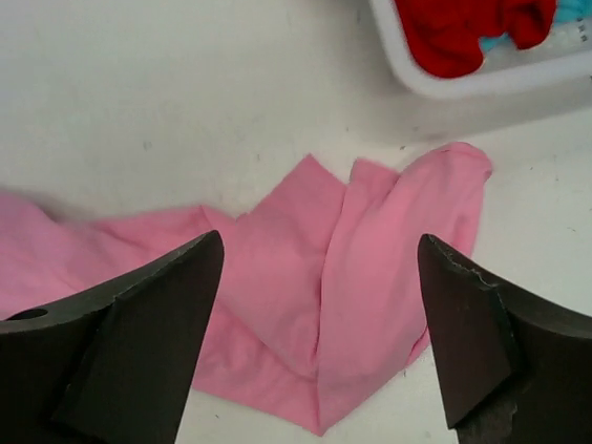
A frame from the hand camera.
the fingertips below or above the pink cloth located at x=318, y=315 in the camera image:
above
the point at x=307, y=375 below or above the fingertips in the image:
below
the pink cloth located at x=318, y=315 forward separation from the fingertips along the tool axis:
0.055 m
